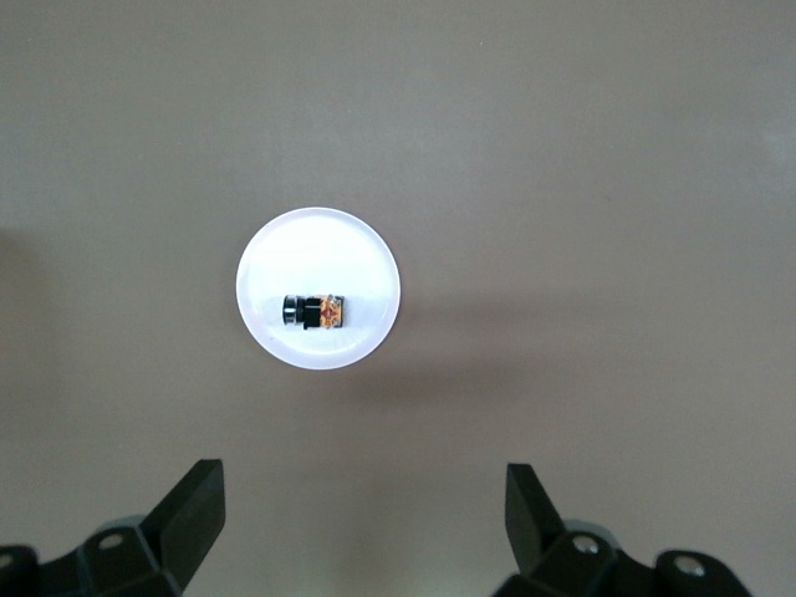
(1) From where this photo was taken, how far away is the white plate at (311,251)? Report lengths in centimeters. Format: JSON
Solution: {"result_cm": 54.3}
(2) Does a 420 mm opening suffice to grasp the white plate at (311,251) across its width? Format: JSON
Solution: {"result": true}
